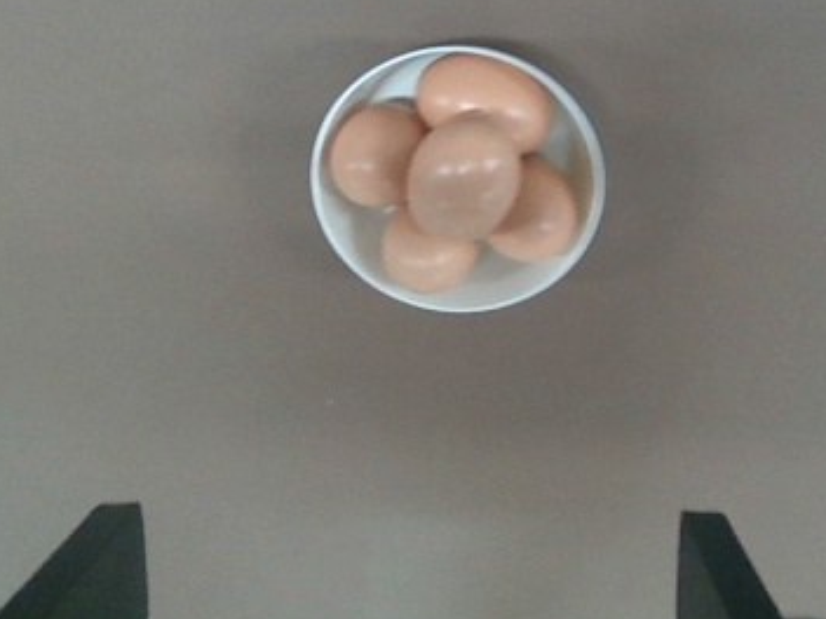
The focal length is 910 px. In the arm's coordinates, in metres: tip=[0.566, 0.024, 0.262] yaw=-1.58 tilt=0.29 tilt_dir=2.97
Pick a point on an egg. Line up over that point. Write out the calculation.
Egg: at (465, 80)
Spot straight below the gripper: (471, 142)
Offset right in the picture ~ -0.003 m
Offset up in the picture ~ 0.022 m
Picture right, in the arm's axes = (cos(yaw), sin(yaw)) = (cos(-1.58), sin(-1.58)) = (-0.009, -1.000)
Picture up, in the arm's axes = (-sin(yaw), cos(yaw)) = (1.000, -0.009)
Move = offset right * picture right + offset up * picture up = -0.003 * (-0.009, -1.000) + 0.022 * (1.000, -0.009) = (0.022, 0.003) m
New position = tip + move = (0.566, 0.024) + (0.022, 0.003) = (0.588, 0.027) m
Distance to move = sqrt(0.022**2 + 0.003**2) = 0.022 m
Lined up already (within 0.02 m)? 0.022 >= 0.02, so no
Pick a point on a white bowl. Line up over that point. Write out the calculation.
White bowl: at (498, 284)
Spot straight below the gripper: (471, 142)
Offset right in the picture ~ 0.011 m
Offset up in the picture ~ -0.074 m
Picture right, in the arm's axes = (cos(yaw), sin(yaw)) = (cos(-1.58), sin(-1.58)) = (-0.009, -1.000)
Picture up, in the arm's axes = (-sin(yaw), cos(yaw)) = (1.000, -0.009)
Move = offset right * picture right + offset up * picture up = 0.011 * (-0.009, -1.000) + (-0.074) * (1.000, -0.009) = (-0.074, -0.010) m
New position = tip + move = (0.566, 0.024) + (-0.074, -0.010) = (0.492, 0.014) m
Distance to move = sqrt((-0.074)**2 + (-0.010)**2) = 0.075 m
Lined up already (within 0.02 m)? 0.075 >= 0.02, so no
